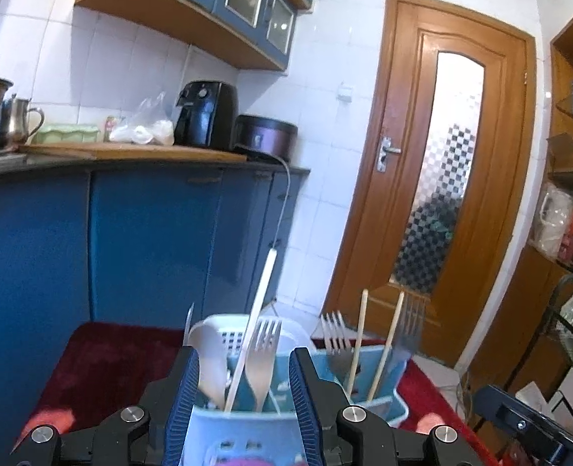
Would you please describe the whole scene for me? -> This is a kitchen with blue cabinets, white tiled walls and a brown door with a textured glass panel. In front, a white and light blue holder full of utensils stands on a dark red surface. Dark gripper fingers reach in from the bottom of the view.
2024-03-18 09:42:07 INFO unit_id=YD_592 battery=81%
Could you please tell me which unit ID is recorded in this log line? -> The unit ID recorded in the log line is YD_592.
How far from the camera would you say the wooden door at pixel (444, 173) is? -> Its depth is about 140 centimetres.
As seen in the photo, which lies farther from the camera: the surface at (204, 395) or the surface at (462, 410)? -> That would be the surface at (462, 410).
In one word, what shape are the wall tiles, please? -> Rectangular
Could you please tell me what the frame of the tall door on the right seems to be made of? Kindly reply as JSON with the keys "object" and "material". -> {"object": "door frame", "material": "wood"}
